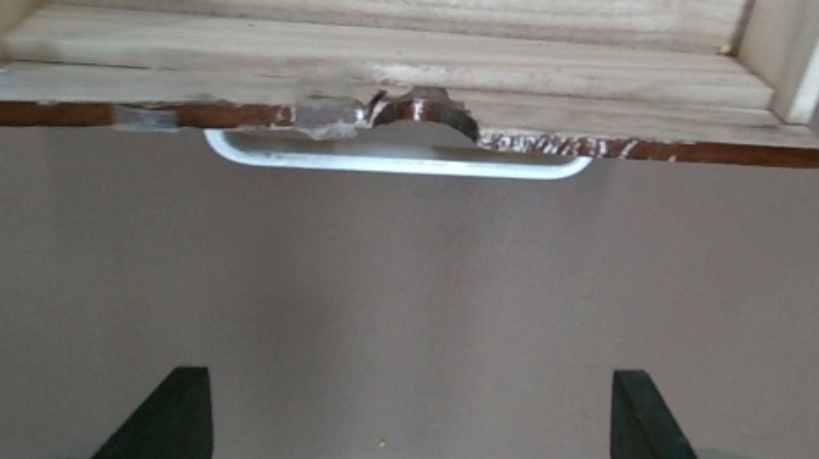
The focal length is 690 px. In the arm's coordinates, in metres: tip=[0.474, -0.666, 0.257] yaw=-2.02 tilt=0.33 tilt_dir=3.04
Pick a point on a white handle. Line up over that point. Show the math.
White handle: pixel (351, 155)
Spot straight below the gripper: (390, 176)
Offset right in the image ~ -0.016 m
Offset up in the image ~ 0.011 m
Image right, in the arm's axes = (cos(yaw), sin(yaw)) = (cos(-2.02), sin(-2.02)) = (-0.434, -0.901)
Image up, in the arm's axes = (-sin(yaw), cos(yaw)) = (0.901, -0.434)
Move = offset right * image right + offset up * image up = -0.016 * (-0.434, -0.901) + 0.011 * (0.901, -0.434) = (0.017, 0.010) m
New position = tip + move = (0.474, -0.666) + (0.017, 0.010) = (0.491, -0.656) m
Distance to move = sqrt(0.017**2 + 0.010**2) = 0.01972 m
Lined up before the move (within 0.02 m)? 0.01972 < 0.02, so yes
